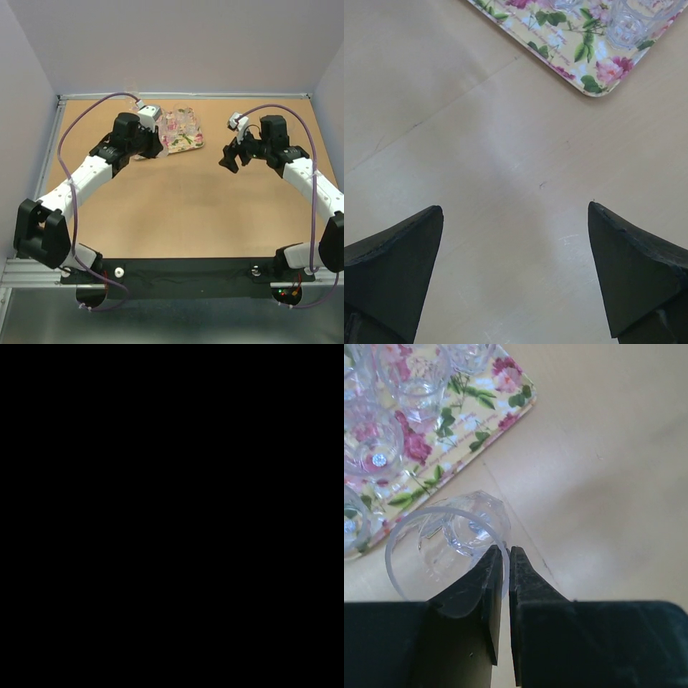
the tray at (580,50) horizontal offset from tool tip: 71 millimeters to the right.
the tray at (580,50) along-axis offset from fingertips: 241 millimeters.
